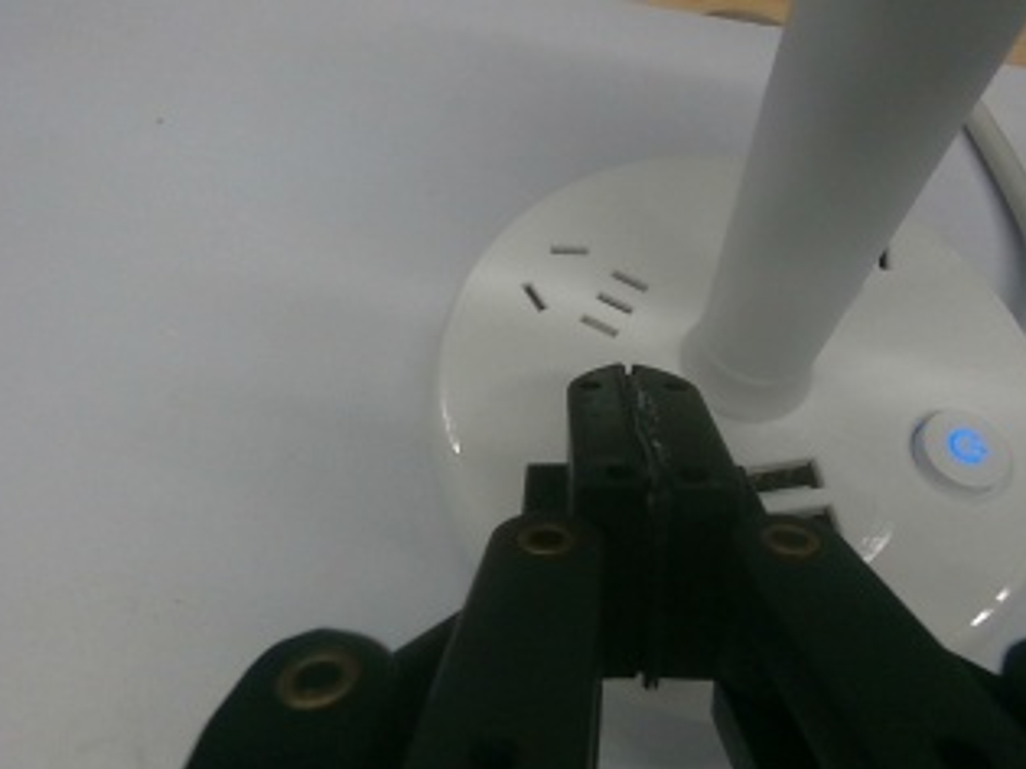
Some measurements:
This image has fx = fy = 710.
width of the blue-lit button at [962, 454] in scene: 1.6 cm
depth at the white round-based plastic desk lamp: 11.0 cm
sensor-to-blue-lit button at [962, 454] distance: 12.3 cm
